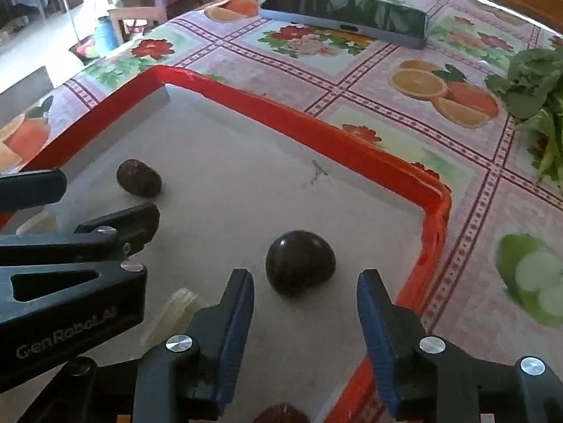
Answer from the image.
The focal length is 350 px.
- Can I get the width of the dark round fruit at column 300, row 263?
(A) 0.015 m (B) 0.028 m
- B
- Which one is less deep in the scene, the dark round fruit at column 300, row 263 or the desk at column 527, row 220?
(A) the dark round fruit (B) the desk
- A
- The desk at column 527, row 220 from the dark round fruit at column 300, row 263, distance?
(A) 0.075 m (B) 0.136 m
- B
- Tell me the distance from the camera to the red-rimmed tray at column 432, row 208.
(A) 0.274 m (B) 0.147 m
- B
